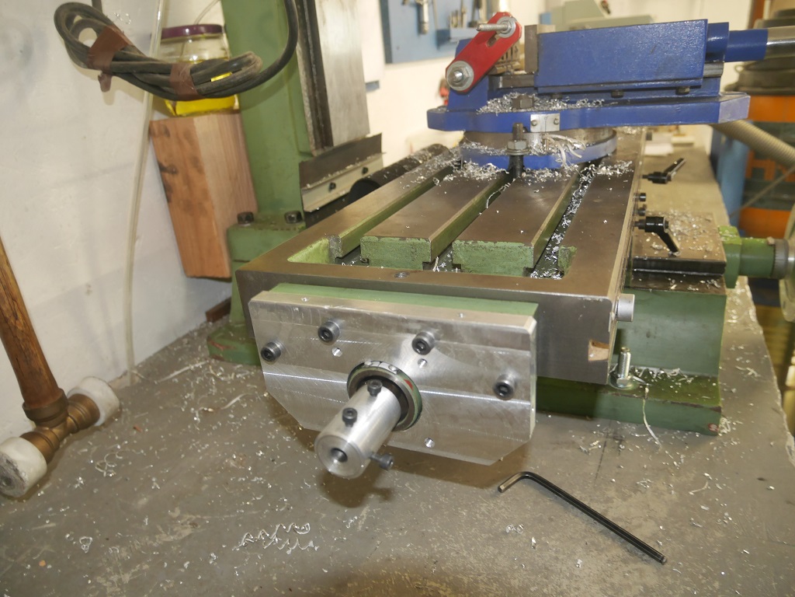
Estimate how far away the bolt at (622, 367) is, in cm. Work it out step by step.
Opposite edges: (622, 346), (625, 388)
True span ≈ 3.3 cm
Span in the image = √((625 − 622)² + (388 − 346)²) = 42 px
Focal length ≈ 550 px
Depth = focal length × true span / span in the image = 550 × 3.3 / 42 = 43.2 cm
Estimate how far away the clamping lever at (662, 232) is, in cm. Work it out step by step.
Opposite edges: (637, 220), (679, 252)
True span ≈ 4.3 cm
Span in the image = √((679 − 637)² + (252 − 220)²) = 53 px
Depth = focal length × true span / span in the image = 550 × 4.3 / 53 = 44.6 cm
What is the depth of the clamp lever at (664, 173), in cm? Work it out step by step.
Opposite edges: (644, 178), (684, 158)
True span ≈ 4.8 cm
Span in the image = √((684 − 644)² + (178 − 158)²) = 45 px
Depth = focal length × true span / span in the image = 550 × 4.8 / 45 = 58.7 cm
